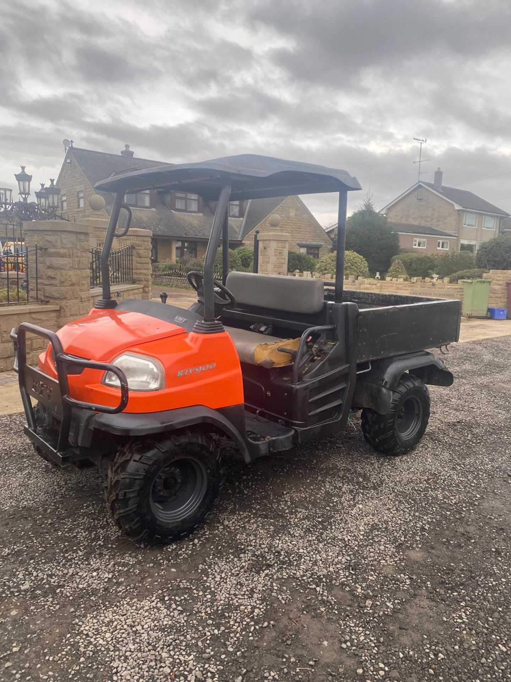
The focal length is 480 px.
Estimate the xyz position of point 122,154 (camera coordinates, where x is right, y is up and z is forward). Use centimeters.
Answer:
(-918, 1284, 3288)

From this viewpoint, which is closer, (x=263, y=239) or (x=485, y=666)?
(x=485, y=666)

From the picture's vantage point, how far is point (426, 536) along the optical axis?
3.22 m

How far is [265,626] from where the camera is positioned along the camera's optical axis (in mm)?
2381

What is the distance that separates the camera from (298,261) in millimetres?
24969

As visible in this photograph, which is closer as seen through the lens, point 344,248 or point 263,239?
point 344,248

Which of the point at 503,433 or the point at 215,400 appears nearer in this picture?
the point at 215,400

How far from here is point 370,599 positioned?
2607 mm

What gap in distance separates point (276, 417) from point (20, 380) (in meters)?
1.92

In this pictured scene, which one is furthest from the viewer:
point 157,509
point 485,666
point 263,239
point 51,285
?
point 263,239

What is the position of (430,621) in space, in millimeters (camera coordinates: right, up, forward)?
(906, -1448, 2471)

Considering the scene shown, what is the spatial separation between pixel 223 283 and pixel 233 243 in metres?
27.2

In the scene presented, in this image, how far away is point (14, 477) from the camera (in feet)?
12.6

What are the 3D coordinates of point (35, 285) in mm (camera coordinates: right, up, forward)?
(-3510, 887, 7621)

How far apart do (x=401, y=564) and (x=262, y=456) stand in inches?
51.1

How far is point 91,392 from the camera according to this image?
2.91m

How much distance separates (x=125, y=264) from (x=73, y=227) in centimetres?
409

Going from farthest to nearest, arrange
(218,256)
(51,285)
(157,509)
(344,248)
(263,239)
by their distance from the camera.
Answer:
(218,256), (263,239), (51,285), (344,248), (157,509)

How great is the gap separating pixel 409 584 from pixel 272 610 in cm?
83

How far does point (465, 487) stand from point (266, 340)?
6.77ft

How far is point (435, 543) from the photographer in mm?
3143

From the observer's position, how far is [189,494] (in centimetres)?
312

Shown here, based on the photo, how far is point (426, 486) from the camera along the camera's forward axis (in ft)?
13.0
